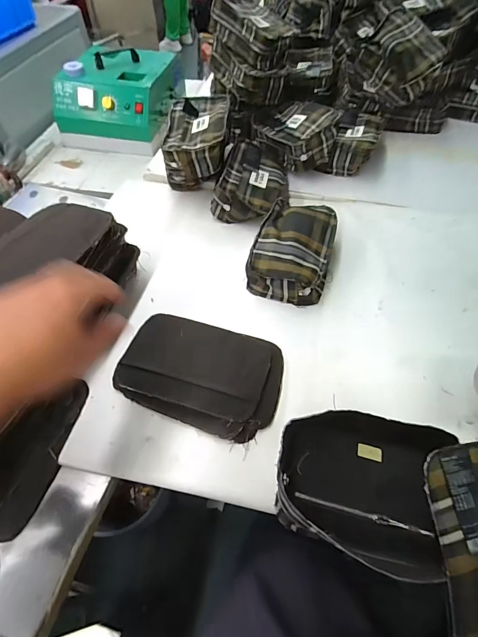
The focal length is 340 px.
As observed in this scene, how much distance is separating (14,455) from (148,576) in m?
0.728

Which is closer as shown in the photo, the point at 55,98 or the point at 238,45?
the point at 238,45

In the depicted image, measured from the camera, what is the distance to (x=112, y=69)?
1.062 meters

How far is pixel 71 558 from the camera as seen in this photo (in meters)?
0.382

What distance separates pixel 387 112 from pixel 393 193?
27.9cm

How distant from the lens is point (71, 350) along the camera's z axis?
0.259m

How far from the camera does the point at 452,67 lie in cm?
88.2

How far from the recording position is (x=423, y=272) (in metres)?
0.609

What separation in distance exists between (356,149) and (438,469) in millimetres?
649

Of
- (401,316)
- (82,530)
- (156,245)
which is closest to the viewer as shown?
(82,530)

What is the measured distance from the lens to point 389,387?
49.6 centimetres

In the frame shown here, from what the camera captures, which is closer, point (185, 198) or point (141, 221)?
point (141, 221)

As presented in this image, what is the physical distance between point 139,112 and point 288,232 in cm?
73.3

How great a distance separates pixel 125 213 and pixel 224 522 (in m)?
0.851

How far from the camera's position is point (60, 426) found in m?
0.439

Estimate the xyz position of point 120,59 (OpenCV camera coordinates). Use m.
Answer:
(-0.375, -0.825, 1.095)

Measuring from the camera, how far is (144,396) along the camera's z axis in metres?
0.454

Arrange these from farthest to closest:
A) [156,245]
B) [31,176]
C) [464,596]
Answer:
[31,176] > [156,245] > [464,596]

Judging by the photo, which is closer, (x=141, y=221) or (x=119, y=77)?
(x=141, y=221)

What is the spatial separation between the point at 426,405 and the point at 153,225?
562 mm

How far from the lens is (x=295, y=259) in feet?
1.806

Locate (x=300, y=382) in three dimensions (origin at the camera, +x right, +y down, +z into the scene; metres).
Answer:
(0.088, 0.091, 0.489)

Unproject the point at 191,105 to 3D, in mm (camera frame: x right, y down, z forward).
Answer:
(-97, -438, 708)
